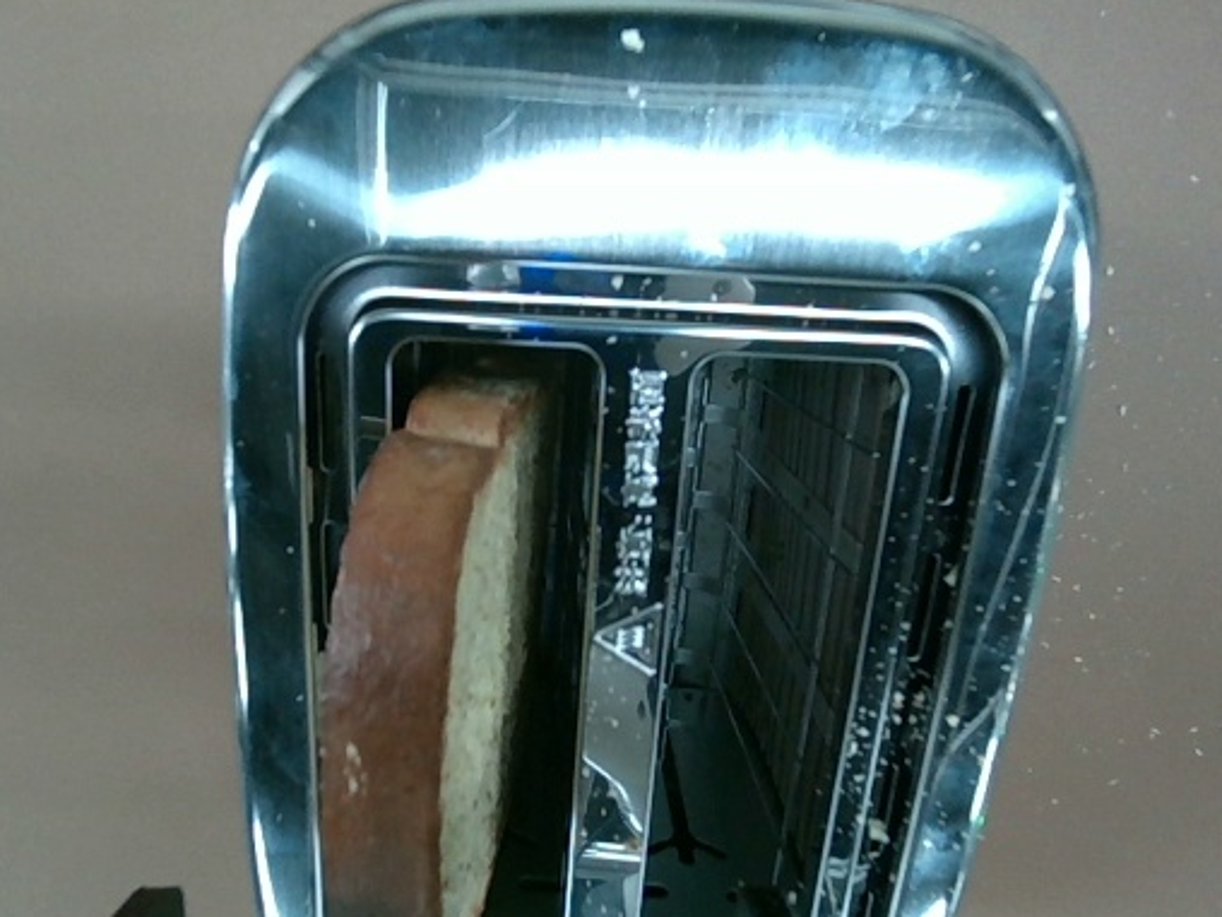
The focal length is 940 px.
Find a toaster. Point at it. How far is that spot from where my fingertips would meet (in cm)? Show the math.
Where the fingertips would meet: at (464, 906), depth: about 16.4 cm
Toaster: at (780, 232), depth: about 14.7 cm
Ahead = object depth - fingertip depth = 14.7 - 16.4 = -1.7 cm
Right of the fingertips: about 5.1 cm
Down from the fingertips: about -11.3 cm
Distance = sqrt(ahead^2 + right^2 + down^2) = sqrt((-1.7)^2 + 5.1^2 + (-11.3)^2) = 12.5 cm
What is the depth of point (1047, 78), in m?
0.302
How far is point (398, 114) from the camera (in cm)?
14.4
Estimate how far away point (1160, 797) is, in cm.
38.5
